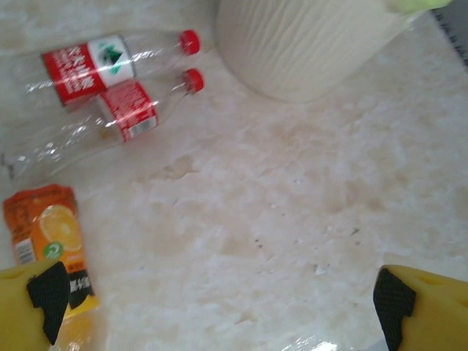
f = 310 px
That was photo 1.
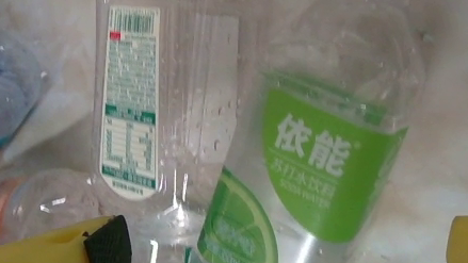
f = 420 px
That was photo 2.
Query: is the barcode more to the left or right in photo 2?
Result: Left
